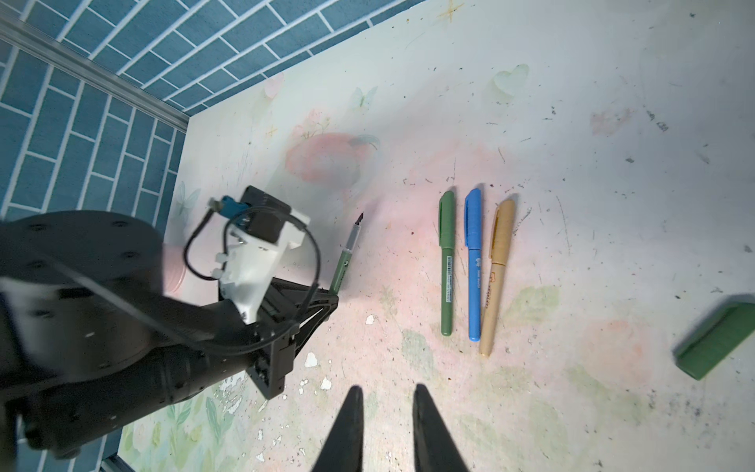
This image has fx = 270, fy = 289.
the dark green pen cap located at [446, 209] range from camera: 28.1 centimetres
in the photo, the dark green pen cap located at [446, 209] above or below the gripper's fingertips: above
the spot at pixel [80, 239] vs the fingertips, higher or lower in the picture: higher
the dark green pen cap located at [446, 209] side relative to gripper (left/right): right
